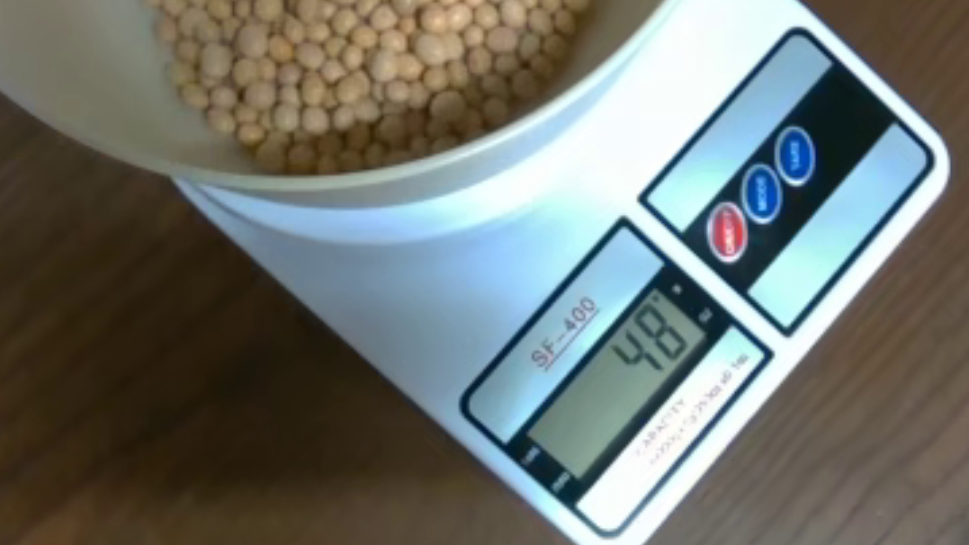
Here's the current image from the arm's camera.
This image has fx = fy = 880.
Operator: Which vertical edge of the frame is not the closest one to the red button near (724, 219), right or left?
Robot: left
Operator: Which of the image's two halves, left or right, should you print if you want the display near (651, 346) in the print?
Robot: right
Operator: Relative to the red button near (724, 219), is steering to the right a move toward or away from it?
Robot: toward
